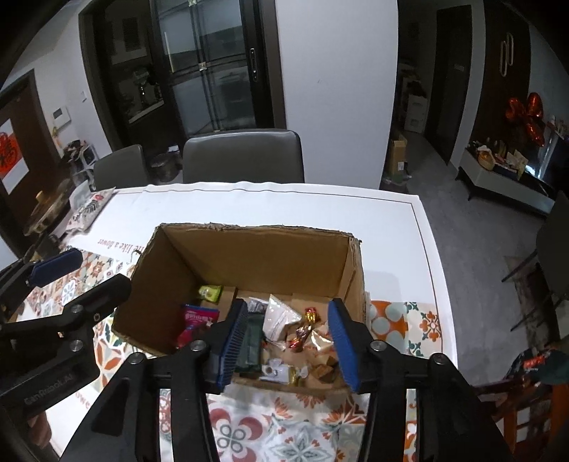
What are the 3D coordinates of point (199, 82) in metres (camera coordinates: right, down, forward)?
(-0.566, -1.041, 1.032)

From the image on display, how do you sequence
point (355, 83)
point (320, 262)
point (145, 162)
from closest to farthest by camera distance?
point (320, 262) < point (145, 162) < point (355, 83)

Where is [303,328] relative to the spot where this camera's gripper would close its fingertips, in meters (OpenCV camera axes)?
(0.019, 0.071, 0.138)

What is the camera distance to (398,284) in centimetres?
33.5

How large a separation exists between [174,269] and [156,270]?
39mm

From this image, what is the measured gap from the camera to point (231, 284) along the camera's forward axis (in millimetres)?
327

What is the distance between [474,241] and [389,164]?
946mm

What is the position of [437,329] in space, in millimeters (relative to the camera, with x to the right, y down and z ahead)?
(238, 135, 270)

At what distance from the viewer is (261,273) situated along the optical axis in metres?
0.29

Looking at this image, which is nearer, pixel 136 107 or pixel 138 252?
pixel 138 252

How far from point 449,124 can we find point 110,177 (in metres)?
3.11

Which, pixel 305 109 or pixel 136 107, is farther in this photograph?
pixel 136 107

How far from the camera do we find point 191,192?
1.819 ft

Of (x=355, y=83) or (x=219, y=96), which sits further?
(x=219, y=96)

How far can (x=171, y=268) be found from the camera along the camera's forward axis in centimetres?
26.7

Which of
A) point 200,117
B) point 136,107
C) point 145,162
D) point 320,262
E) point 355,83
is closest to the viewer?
point 320,262

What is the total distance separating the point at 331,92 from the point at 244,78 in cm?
52.4

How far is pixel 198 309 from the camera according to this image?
0.953 feet

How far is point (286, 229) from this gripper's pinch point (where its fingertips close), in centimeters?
10.6

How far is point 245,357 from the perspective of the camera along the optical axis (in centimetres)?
25.3

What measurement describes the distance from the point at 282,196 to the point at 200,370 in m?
0.47

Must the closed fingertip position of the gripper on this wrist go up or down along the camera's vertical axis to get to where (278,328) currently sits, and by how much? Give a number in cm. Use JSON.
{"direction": "down", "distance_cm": 7.0}

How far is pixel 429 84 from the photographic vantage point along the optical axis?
6.465ft

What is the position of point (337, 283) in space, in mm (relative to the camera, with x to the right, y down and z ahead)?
(65, 51, 281)

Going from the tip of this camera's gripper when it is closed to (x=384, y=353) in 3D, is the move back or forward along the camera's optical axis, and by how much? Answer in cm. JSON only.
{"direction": "back", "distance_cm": 5.9}

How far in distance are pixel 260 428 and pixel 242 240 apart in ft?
0.81

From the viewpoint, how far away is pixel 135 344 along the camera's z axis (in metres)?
0.16
